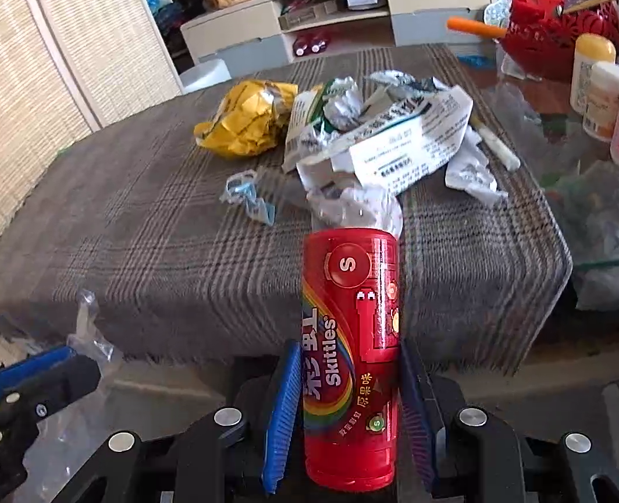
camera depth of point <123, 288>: 32.3 cm
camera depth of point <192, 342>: 36.3 cm
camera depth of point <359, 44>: 151.7 cm
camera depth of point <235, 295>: 28.1 cm
